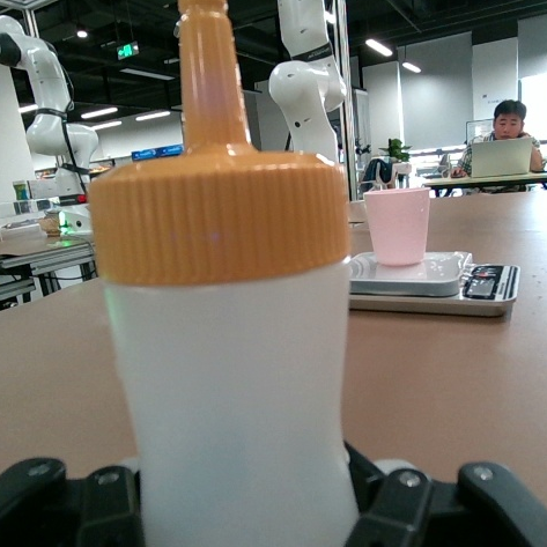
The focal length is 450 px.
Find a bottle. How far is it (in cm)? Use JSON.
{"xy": [234, 385], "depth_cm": 7.5}
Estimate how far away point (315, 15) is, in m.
1.002
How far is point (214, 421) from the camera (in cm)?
7.6
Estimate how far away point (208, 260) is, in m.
0.070
